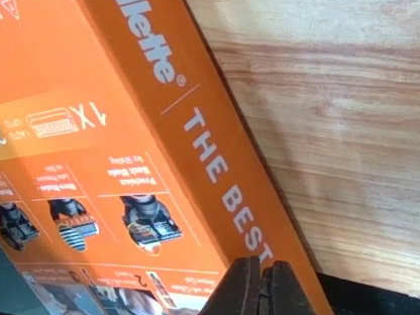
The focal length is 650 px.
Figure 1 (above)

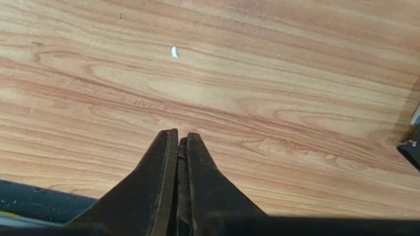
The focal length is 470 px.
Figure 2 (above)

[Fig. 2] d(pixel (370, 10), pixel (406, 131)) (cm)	7.3
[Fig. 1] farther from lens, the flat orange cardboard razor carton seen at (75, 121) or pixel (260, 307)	flat orange cardboard razor carton seen at (75, 121)
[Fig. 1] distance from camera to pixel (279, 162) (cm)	15.8
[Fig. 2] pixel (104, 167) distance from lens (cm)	25.0
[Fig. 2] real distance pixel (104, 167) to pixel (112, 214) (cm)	17.2
